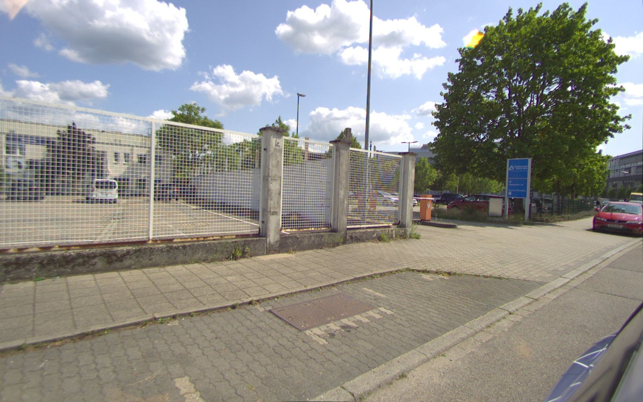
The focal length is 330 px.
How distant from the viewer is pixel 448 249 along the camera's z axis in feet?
26.8

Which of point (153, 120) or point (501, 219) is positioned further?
point (501, 219)

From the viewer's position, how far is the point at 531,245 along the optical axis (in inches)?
381

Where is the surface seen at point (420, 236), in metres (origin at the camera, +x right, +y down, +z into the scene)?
(2.96, 1.08, 9.54)

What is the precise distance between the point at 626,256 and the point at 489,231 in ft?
12.2

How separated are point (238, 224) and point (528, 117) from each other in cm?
2114

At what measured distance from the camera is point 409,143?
142 ft

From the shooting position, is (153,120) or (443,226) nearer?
(153,120)

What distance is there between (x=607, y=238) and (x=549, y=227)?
2.53m

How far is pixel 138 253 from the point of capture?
5.05 meters

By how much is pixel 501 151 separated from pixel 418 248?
697 inches

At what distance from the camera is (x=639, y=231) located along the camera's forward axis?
46.7ft

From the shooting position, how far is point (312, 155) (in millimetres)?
7333

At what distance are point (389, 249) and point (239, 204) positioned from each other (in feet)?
11.7

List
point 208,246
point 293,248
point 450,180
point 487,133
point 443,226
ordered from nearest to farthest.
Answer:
1. point 208,246
2. point 293,248
3. point 443,226
4. point 487,133
5. point 450,180

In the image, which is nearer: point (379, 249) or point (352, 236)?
point (379, 249)

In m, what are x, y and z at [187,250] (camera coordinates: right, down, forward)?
(-2.15, 0.85, 5.51)

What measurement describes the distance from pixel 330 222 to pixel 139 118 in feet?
14.4

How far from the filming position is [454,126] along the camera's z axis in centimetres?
2139

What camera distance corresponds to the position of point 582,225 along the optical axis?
56.3 ft

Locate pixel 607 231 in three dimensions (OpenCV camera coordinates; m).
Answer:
(12.81, 1.48, 14.67)

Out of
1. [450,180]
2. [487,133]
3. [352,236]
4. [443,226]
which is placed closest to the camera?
[352,236]

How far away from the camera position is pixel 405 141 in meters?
43.7
